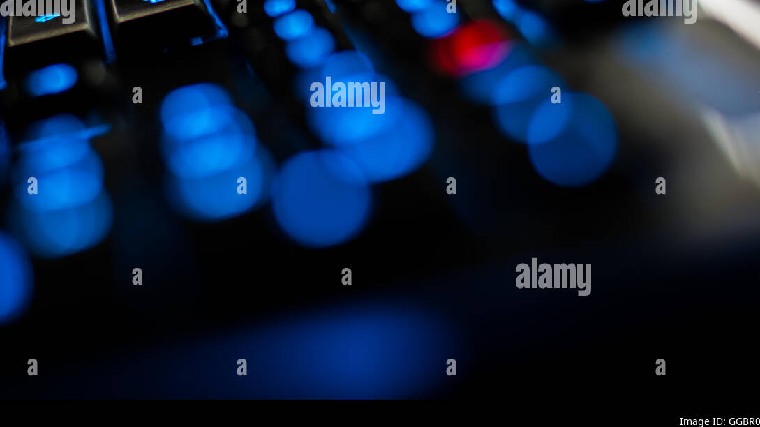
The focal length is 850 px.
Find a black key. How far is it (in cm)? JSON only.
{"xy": [156, 15], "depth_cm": 15.1}
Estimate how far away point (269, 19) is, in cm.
14.4
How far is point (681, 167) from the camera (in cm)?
12.2
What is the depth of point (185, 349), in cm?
11.5
